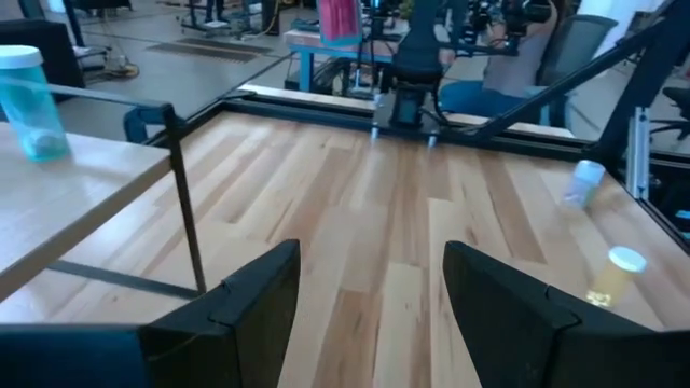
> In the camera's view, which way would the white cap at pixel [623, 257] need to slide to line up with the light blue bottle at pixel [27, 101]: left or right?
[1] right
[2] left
[2]
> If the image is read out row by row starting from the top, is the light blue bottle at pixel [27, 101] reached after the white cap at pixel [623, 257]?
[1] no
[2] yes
[1]
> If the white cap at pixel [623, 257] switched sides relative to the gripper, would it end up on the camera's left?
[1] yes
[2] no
[1]
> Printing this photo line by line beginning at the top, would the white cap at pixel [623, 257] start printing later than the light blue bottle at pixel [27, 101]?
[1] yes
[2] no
[1]
